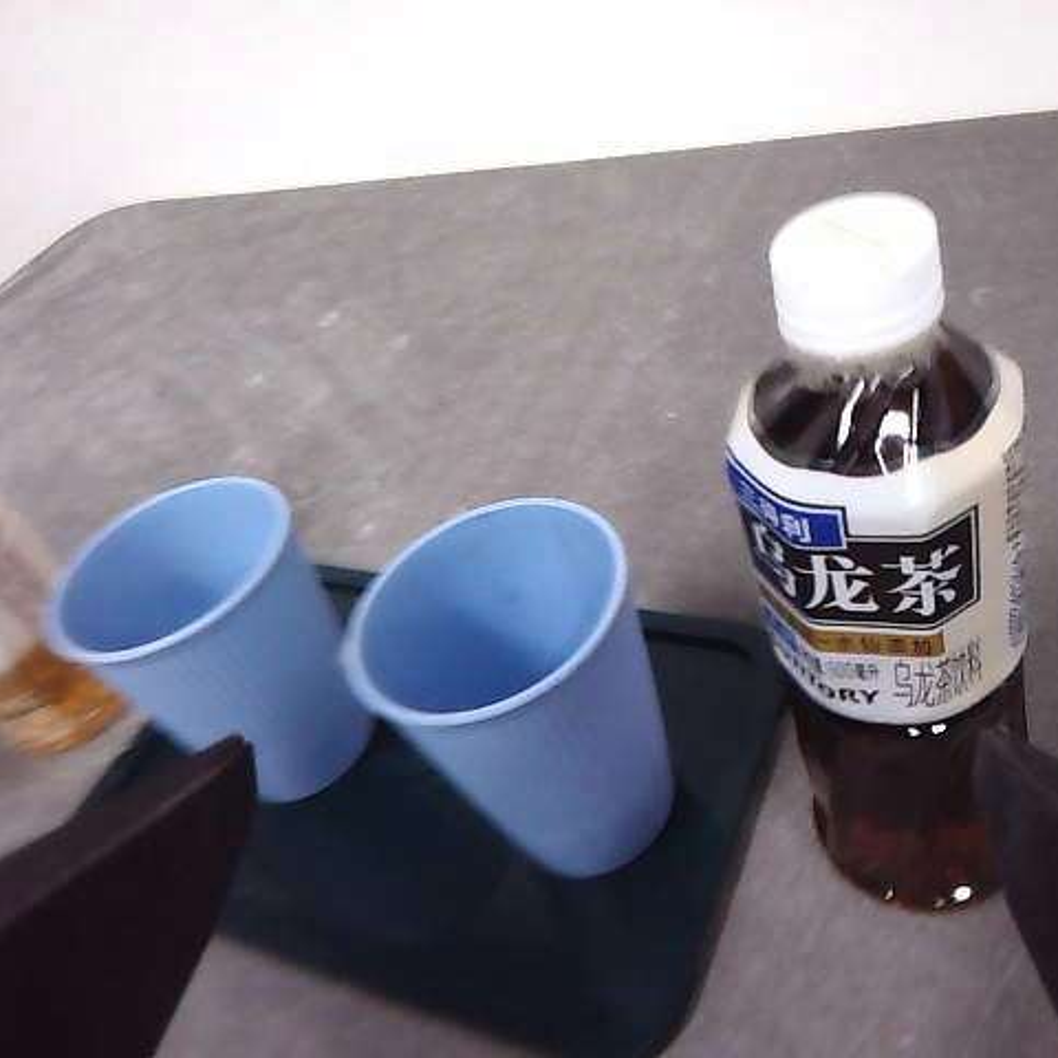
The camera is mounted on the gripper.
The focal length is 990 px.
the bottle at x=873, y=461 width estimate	53 millimeters
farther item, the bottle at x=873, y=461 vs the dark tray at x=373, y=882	the dark tray
